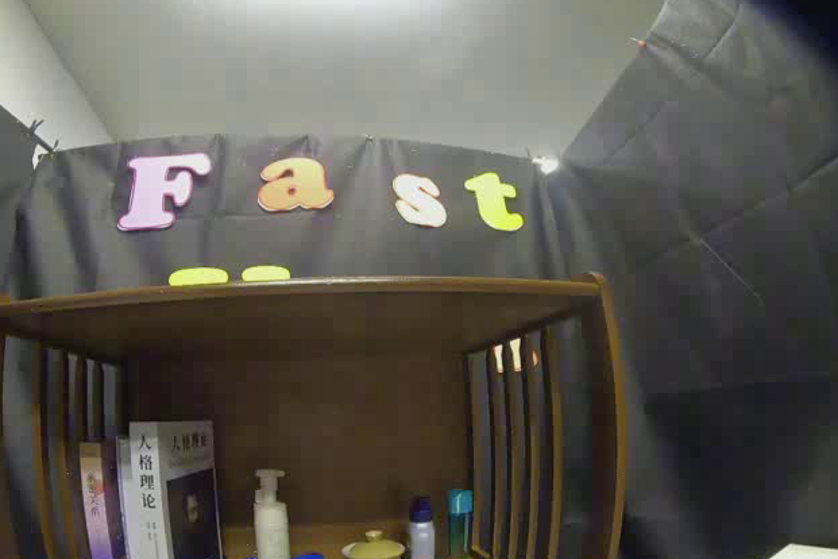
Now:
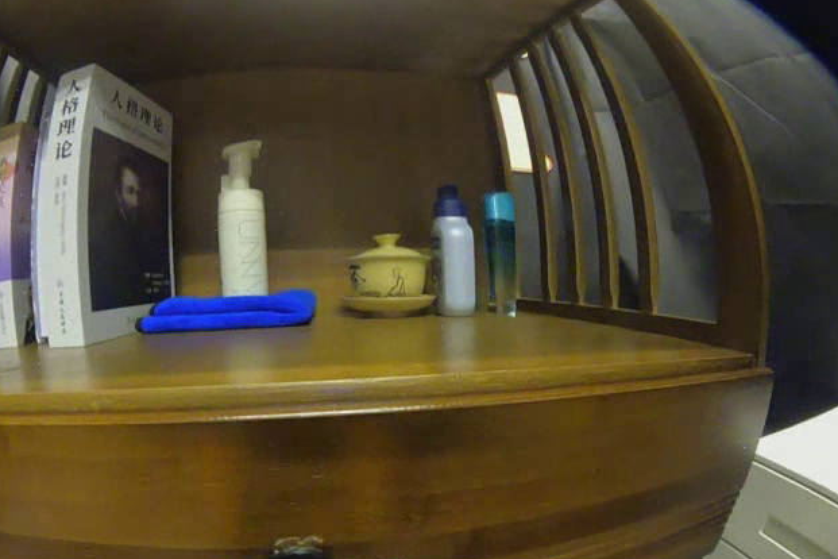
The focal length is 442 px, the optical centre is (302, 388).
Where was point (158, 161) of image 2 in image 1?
[206, 471]
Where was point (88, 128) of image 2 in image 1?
[163, 483]
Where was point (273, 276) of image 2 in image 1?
[292, 539]
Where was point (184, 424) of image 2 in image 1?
out of view
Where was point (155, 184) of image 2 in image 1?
[206, 491]
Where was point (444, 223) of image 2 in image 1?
[416, 528]
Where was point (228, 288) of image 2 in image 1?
out of view
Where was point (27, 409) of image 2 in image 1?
out of view
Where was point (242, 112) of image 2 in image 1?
[266, 405]
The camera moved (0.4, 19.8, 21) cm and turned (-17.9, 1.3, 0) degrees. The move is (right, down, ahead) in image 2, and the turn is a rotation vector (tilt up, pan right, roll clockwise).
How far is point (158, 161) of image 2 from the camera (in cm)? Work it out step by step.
In image 1: (206, 471)
Lens distortion: too large to triangulate
Depth by eye ≈ 36.6 cm
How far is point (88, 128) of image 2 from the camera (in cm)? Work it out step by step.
In image 1: (163, 483)
Lens distortion: too large to triangulate
Depth by eye ≈ 24.8 cm
